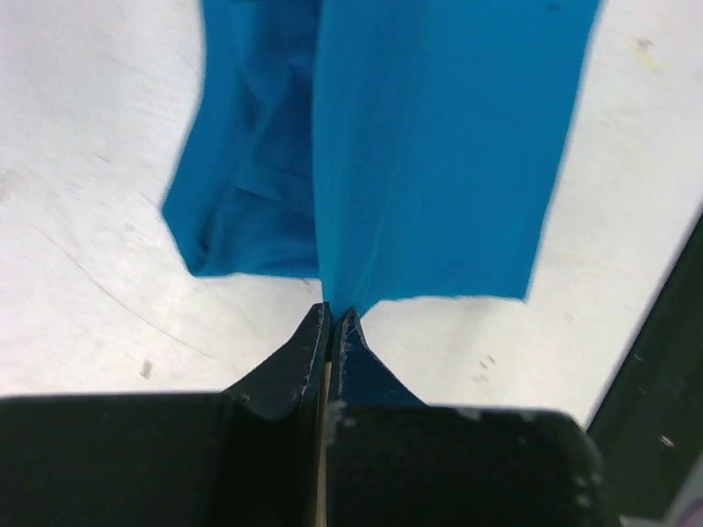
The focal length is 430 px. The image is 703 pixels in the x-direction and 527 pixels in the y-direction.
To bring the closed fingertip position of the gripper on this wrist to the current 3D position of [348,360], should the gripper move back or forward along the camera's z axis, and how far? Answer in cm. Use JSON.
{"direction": "back", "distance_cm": 5.4}

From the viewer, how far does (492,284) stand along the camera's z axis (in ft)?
0.973

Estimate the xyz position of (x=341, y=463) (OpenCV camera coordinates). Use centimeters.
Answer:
(-0.1, 1.4, 3.2)

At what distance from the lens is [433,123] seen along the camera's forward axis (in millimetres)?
243

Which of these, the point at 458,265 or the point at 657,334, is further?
the point at 657,334

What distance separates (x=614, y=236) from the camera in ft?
1.021

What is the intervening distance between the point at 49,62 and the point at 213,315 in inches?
6.16

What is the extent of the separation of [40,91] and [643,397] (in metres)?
0.476

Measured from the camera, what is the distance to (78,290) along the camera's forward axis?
0.246 meters

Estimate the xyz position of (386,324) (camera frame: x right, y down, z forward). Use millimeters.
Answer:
(25, 38, 293)

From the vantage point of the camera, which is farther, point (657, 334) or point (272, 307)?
point (657, 334)

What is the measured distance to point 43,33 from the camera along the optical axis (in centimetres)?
20.7

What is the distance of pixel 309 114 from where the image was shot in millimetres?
235

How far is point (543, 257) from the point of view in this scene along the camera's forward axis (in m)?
0.304

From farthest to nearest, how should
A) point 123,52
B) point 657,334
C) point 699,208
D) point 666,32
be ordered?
point 657,334
point 699,208
point 666,32
point 123,52

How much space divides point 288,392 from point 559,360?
1.035 feet

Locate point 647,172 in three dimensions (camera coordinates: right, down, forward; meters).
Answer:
(0.211, -0.067, 0.301)

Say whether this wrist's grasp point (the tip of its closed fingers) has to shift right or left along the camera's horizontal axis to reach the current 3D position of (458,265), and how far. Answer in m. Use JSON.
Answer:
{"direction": "right", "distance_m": 0.077}

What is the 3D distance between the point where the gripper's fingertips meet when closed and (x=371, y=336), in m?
0.149

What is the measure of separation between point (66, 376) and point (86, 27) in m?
0.195

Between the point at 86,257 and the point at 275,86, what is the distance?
0.142 meters

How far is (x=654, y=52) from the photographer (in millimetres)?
275

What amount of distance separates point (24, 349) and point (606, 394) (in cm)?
42.2

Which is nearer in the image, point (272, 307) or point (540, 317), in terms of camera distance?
point (272, 307)

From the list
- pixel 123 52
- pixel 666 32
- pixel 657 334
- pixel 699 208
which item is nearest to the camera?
pixel 123 52

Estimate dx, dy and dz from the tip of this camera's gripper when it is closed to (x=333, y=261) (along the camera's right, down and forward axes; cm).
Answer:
(-0.1, -2.0, 1.3)

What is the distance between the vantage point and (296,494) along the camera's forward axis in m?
0.067
